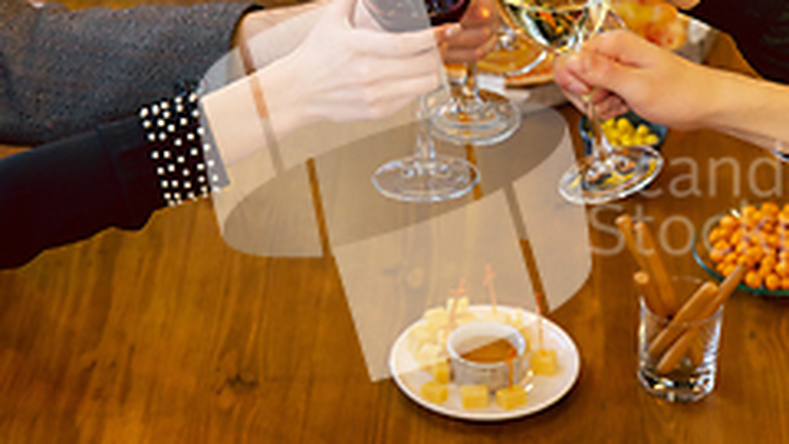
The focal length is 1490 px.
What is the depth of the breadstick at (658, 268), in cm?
126.7
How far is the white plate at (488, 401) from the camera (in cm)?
130.8
